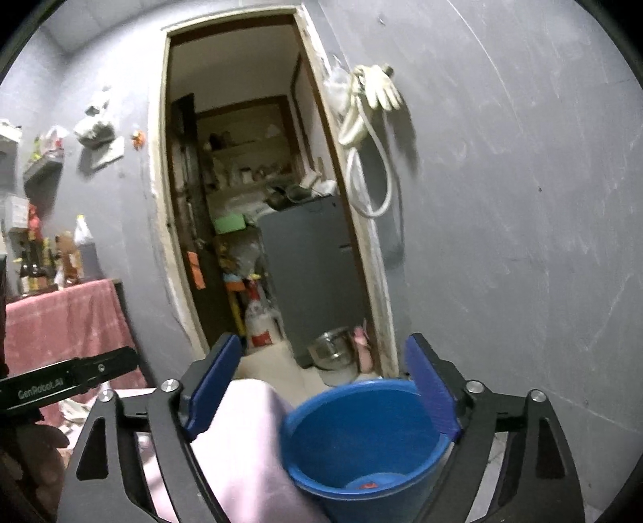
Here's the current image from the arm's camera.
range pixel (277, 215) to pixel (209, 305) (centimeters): 82.9
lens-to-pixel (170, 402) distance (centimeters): 6.3
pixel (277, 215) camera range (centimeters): 118.6
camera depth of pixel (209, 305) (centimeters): 155.1
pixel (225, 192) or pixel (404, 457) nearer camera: pixel (404, 457)
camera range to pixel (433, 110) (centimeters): 51.4
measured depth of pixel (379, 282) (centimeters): 92.2
